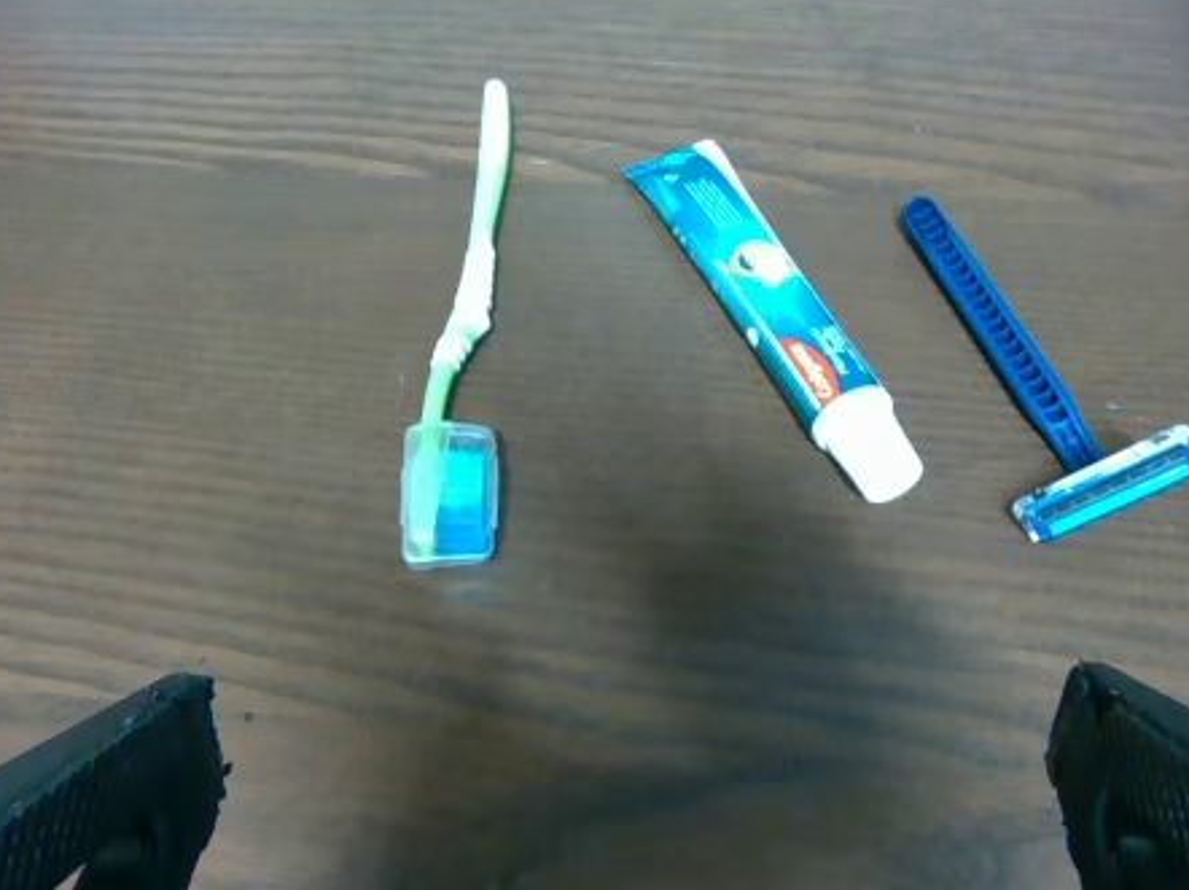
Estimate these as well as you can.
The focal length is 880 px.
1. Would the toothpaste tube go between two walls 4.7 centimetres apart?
Yes.
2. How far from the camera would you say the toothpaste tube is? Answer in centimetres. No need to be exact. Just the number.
27
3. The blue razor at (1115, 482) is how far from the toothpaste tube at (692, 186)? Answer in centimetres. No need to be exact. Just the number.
14
